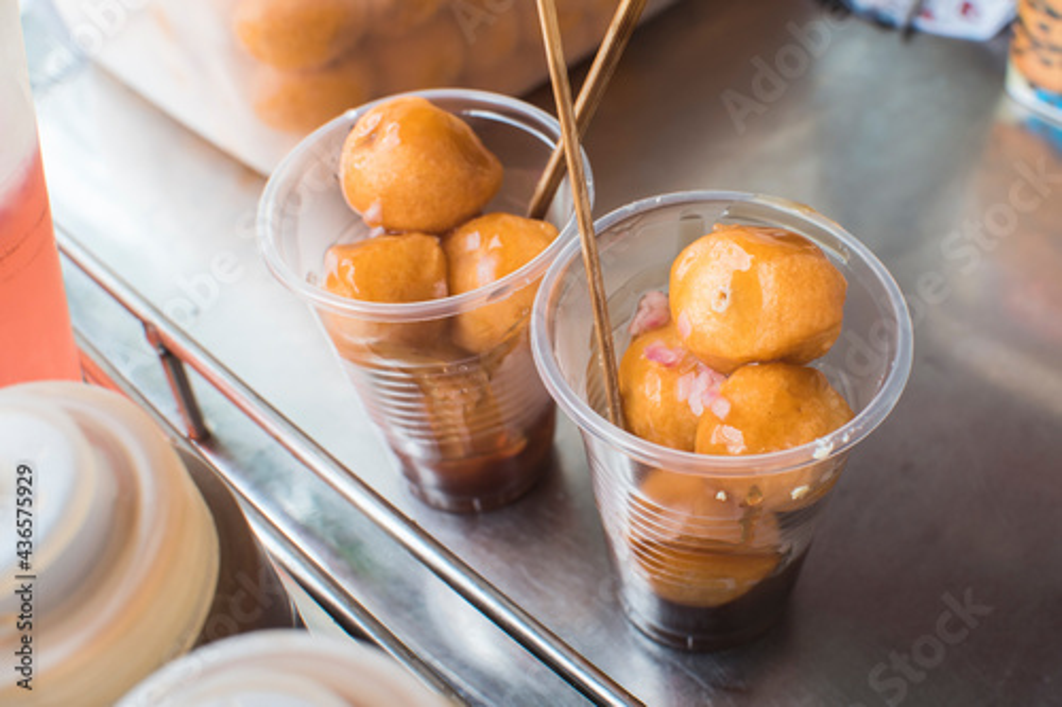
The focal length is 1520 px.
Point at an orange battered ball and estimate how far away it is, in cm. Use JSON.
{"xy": [757, 298], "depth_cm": 37.1}
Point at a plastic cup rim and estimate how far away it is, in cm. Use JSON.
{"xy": [706, 461], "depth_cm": 35.5}
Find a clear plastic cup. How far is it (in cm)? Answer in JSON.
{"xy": [701, 502], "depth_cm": 37.5}
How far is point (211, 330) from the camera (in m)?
0.536
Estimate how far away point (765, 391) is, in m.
0.370
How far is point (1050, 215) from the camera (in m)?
0.532
